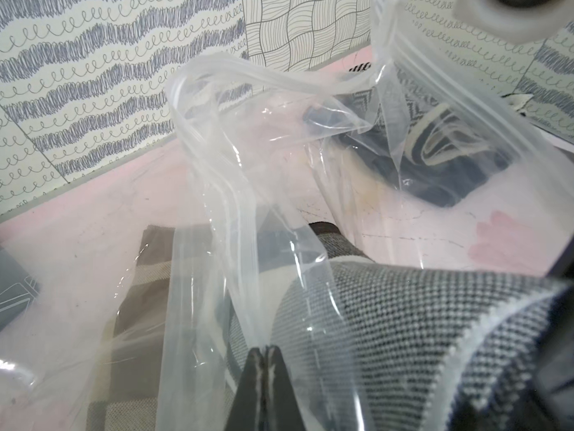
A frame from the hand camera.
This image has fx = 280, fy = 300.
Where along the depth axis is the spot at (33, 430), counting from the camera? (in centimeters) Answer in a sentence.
The distance between the lens and the spot at (33, 430) is 27.7 cm.
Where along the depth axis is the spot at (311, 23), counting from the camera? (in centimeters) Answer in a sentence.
The distance between the lens and the spot at (311, 23) is 60.3 cm.
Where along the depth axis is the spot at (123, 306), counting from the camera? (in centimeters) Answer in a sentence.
The distance between the lens and the spot at (123, 306) is 34.8 cm.
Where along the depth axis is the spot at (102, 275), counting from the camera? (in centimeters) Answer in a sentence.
The distance between the lens and the spot at (102, 275) is 37.3 cm.
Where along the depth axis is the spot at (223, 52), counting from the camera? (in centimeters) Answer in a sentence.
The distance between the lens and the spot at (223, 52) is 51.8 cm.
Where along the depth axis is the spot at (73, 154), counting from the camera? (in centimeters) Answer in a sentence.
The distance between the lens and the spot at (73, 154) is 46.3 cm.
